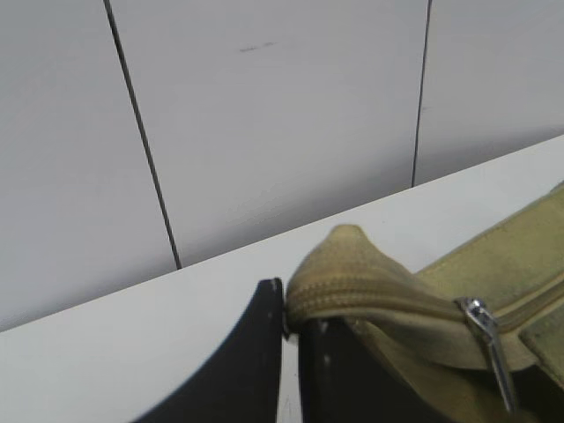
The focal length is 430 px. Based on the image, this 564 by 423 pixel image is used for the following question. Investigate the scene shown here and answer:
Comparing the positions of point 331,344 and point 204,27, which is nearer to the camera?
point 331,344

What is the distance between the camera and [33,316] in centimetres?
47.0

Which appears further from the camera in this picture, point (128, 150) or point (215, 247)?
point (215, 247)

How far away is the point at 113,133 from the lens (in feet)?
1.395

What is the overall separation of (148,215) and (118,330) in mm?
124

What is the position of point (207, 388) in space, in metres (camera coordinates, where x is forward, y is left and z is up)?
(0.070, 0.012, -0.031)

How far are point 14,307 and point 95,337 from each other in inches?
4.11

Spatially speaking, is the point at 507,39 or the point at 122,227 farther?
the point at 507,39

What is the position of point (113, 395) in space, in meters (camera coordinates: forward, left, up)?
(0.371, 0.143, -0.168)

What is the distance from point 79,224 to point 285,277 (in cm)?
22.3

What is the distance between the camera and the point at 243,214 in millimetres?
549

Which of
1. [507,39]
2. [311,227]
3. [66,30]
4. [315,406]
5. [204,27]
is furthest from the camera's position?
[507,39]

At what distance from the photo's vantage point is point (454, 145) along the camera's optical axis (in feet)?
2.239

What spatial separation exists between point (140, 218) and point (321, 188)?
0.240 meters

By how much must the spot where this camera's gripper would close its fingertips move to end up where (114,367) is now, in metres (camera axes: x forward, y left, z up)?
(0.275, 0.154, -0.122)

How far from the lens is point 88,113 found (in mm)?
406

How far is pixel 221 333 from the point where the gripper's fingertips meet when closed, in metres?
0.319

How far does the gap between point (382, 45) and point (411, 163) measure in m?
0.196

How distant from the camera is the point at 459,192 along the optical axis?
0.590 metres

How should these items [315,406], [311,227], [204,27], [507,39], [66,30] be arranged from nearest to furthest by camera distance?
[315,406] → [66,30] → [204,27] → [311,227] → [507,39]

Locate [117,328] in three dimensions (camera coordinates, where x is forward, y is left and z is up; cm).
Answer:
(43.4, 16.3, -13.1)

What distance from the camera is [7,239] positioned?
424 millimetres

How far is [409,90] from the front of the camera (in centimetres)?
58.7

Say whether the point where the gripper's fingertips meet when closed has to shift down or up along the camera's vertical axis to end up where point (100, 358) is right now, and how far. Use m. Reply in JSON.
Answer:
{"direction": "down", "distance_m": 0.118}

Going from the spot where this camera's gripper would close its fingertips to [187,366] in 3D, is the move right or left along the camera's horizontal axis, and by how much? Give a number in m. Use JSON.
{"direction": "left", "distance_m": 0.087}

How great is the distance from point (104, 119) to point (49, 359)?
9.07 inches

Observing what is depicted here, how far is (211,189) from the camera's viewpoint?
51.0 cm
